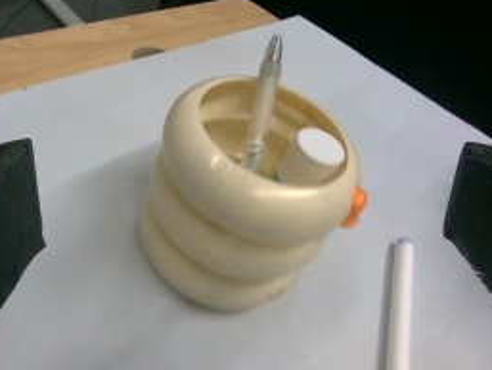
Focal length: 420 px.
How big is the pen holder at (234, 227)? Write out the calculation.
Actual size ≈ 12.6 cm
Opposite edges: (157, 269), (318, 108)
Size in pixels = sqrt((318 - 157)^2 + (269 - 108)^2) = 228 px
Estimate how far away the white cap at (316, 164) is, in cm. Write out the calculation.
Actual size ≈ 2.3 cm
Opposite edges: (290, 149), (331, 174)
Size in pixels = sqrt((331 - 290)^2 + (174 - 149)^2) = 48 px
Depth = focal length * actual size / size in pixels = 420 * 2.3 / 48 = 20.1 cm
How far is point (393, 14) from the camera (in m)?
0.81
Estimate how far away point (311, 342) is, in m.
0.23
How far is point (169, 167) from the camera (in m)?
0.19
